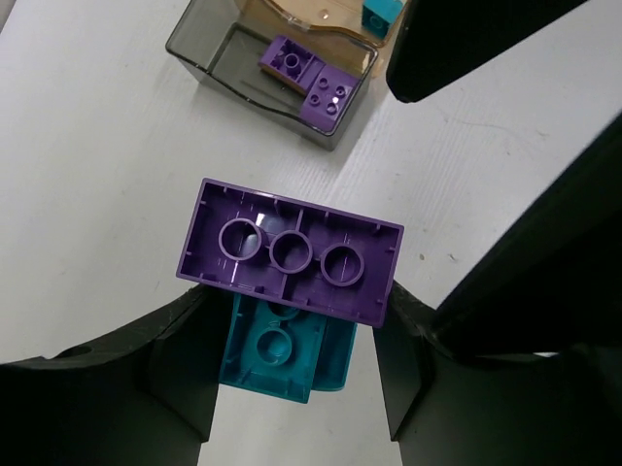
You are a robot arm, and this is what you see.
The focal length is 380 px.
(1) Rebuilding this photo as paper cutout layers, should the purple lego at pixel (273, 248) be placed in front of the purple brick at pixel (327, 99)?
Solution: yes
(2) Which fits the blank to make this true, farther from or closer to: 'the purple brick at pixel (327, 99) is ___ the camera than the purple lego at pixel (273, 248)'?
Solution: farther from
